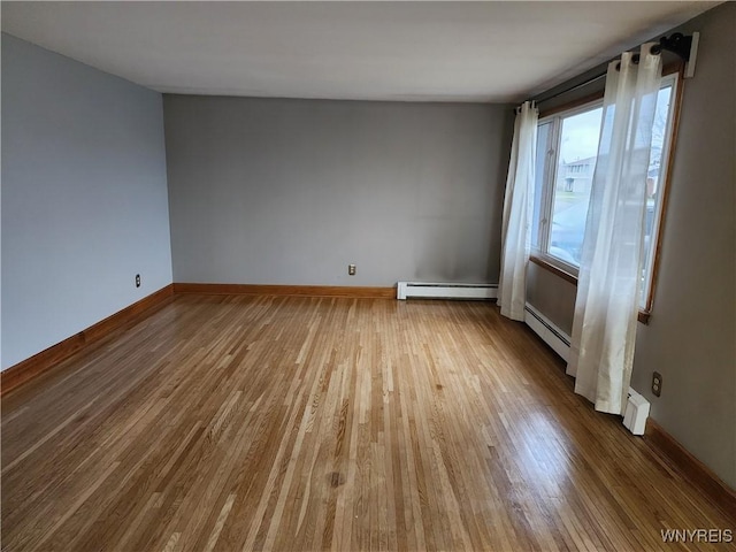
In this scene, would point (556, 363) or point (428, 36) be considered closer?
point (428, 36)

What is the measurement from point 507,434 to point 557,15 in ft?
7.18

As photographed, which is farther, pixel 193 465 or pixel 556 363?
pixel 556 363

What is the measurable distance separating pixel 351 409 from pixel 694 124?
2379mm

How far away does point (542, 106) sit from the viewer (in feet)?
14.1

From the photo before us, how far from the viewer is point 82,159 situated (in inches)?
138

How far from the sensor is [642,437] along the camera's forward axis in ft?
8.05

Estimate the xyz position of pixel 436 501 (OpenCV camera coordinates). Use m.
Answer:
(0.30, 0.99, 1.96)

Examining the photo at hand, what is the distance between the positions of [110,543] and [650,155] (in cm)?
310

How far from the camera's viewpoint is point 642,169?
2418 mm

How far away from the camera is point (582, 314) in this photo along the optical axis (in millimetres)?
2947

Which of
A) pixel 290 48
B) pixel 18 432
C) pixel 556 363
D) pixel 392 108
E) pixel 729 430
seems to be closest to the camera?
pixel 729 430

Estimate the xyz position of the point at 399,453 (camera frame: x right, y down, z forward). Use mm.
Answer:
(163, 917, 2299)

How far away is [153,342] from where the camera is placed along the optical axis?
376cm

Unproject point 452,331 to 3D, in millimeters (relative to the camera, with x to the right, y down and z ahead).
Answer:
(794, 524, 4184)

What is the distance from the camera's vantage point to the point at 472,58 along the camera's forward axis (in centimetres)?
299

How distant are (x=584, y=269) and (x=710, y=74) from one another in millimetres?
1233

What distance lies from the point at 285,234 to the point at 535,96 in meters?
3.01

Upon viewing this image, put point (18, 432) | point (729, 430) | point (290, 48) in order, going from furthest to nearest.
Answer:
point (290, 48) → point (18, 432) → point (729, 430)

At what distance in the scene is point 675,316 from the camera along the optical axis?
2291mm

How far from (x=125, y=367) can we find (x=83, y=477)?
4.28 ft

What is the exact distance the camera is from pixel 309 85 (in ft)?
13.4

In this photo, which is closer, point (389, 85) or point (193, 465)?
point (193, 465)
